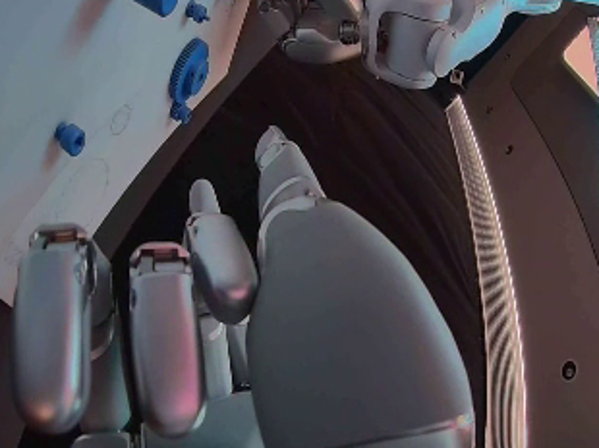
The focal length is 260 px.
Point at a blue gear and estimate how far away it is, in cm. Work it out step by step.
Pixel: (188, 74)
Endpoints: (171, 116), (204, 42)
Apparent span = sqrt((204 - 171)^2 + (116 - 42)^2) = 81 px
Real span: about 7.6 cm
Distance from the camera = focal length * real span / apparent span = 260 * 7.6 / 81 = 24.4 cm
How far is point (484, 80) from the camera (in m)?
2.20
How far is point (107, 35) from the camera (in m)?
0.12
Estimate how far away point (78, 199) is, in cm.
17.2
